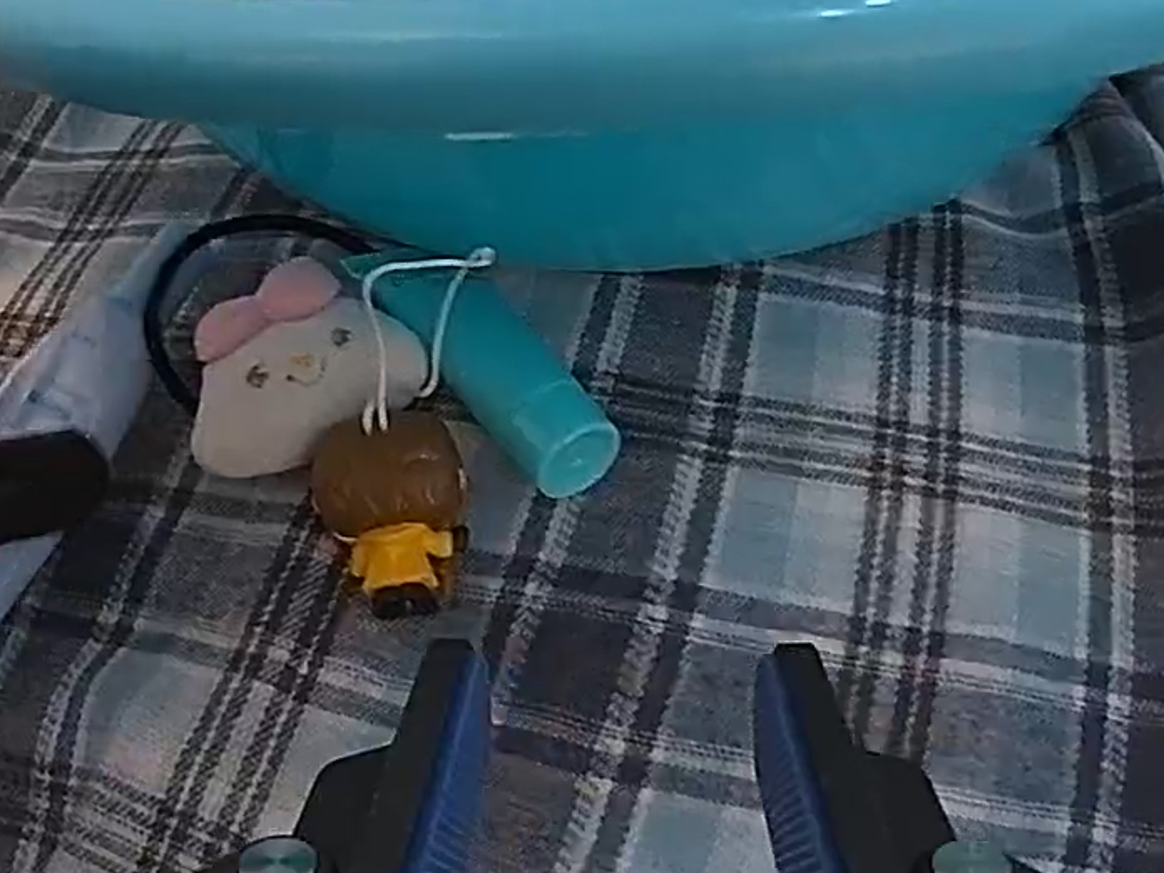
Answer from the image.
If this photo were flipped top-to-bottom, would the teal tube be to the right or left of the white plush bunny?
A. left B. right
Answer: B.
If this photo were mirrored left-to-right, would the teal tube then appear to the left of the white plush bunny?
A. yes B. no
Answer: A.
